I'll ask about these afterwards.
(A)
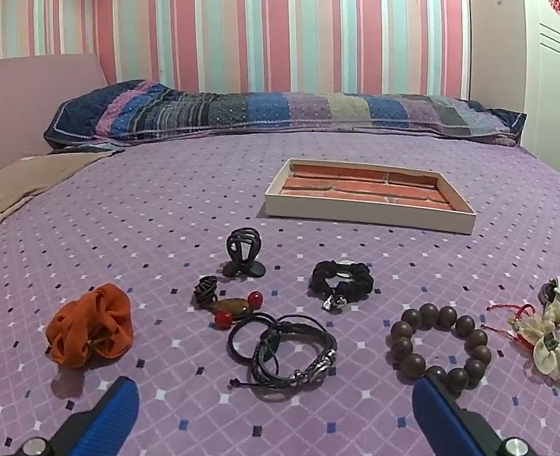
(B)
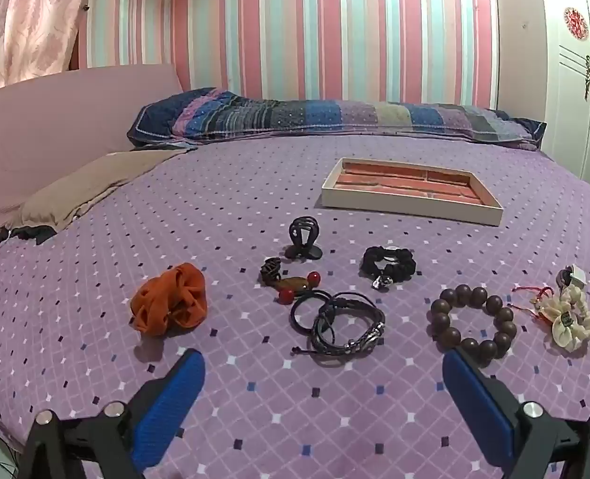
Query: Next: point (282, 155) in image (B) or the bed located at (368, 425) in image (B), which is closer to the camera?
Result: The bed located at (368, 425) in image (B)
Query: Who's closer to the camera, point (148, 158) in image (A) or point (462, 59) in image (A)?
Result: Point (148, 158) in image (A)
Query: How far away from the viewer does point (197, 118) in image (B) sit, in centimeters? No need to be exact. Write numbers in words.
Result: One hundred thirty-seven centimetres
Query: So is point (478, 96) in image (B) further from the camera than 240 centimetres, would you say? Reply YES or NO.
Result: NO
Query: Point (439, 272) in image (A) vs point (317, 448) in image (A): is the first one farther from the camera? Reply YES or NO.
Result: YES
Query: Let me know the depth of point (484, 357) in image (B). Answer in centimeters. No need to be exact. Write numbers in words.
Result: Twenty centimetres
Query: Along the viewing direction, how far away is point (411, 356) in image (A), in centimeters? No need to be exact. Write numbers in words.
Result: Twenty-three centimetres
